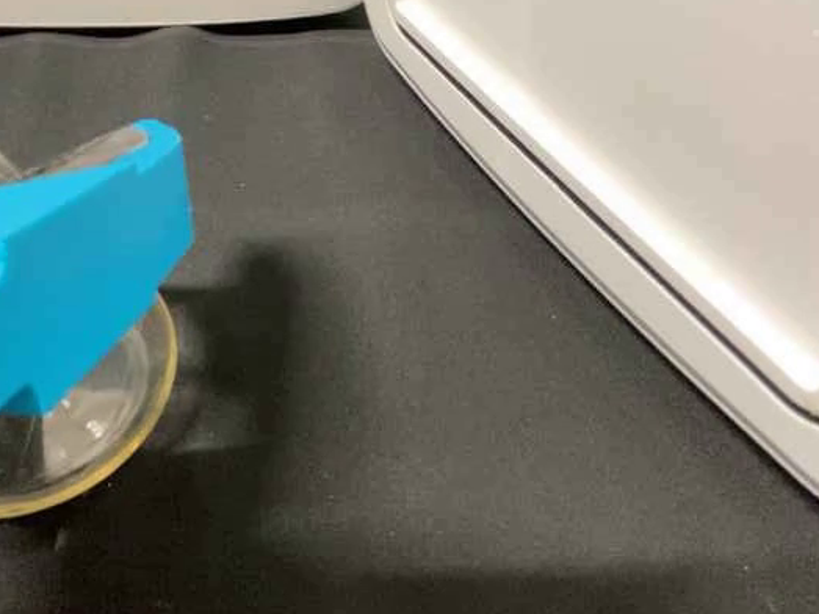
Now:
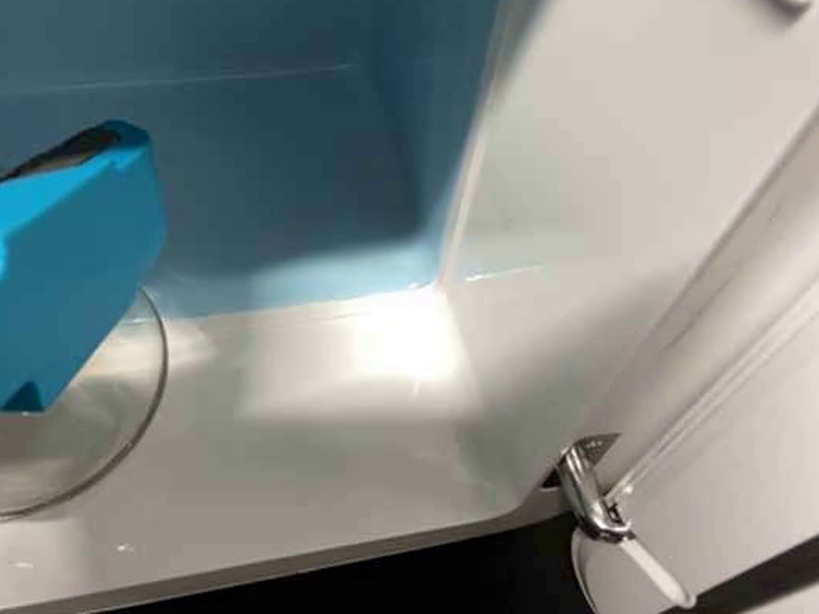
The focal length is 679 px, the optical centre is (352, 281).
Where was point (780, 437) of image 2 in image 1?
out of view
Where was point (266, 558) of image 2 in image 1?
out of view
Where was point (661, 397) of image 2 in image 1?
out of view
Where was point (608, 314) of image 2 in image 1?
out of view
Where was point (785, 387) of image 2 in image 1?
out of view
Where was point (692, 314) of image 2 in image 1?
out of view
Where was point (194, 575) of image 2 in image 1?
out of view
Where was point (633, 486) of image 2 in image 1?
out of view
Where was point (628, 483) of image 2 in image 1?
out of view
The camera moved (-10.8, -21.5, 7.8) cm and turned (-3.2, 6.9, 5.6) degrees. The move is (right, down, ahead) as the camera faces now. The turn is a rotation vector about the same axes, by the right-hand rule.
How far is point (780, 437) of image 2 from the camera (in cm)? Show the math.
In image 1: out of view, so can't triangulate
Estimated depth ~ 12.0 cm
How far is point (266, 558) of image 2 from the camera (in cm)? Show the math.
In image 1: out of view, so can't triangulate
Estimated depth ~ 19.2 cm
